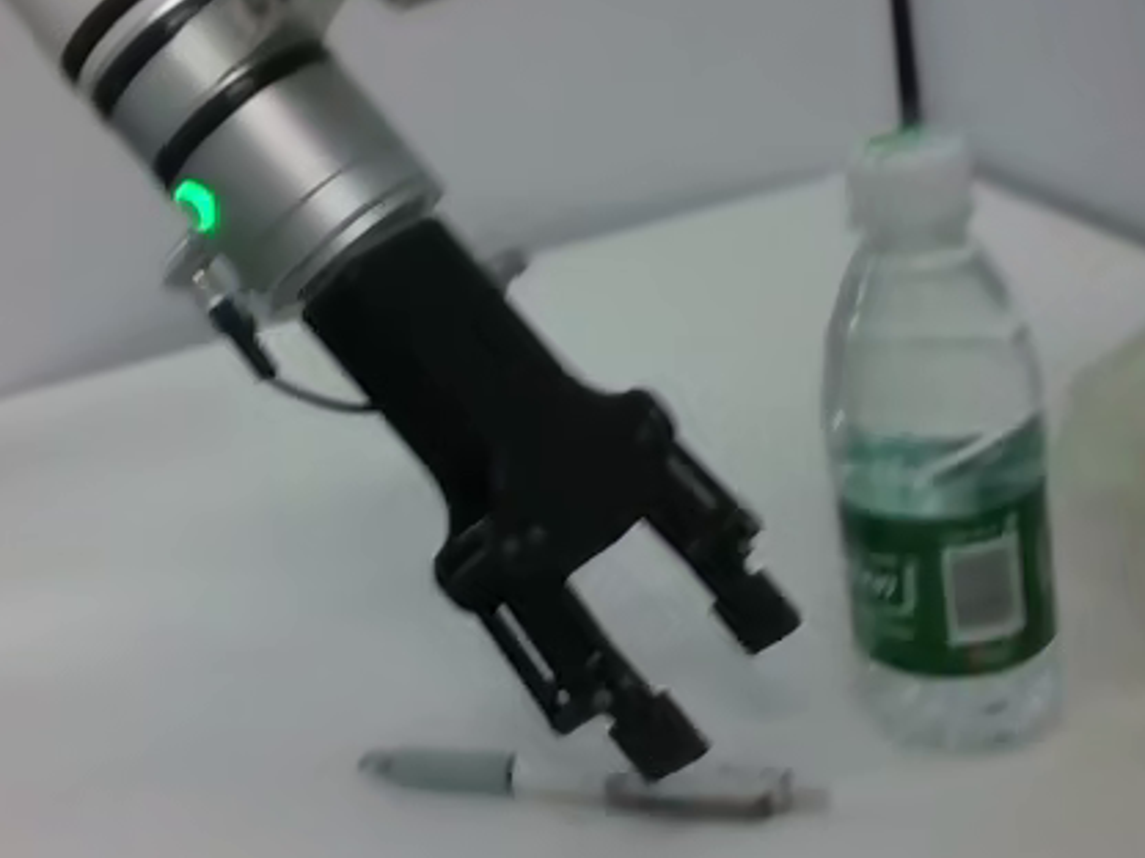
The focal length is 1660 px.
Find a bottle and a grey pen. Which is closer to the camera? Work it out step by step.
Bottle: pixel (931, 367), depth: about 43.6 cm
Grey pen: pixel (722, 793), depth: about 48.0 cm
Comparison: 43.6 < 48.0
Closer to the camera: bottle
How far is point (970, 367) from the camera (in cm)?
43.5
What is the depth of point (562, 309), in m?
0.871
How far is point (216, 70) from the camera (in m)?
0.421
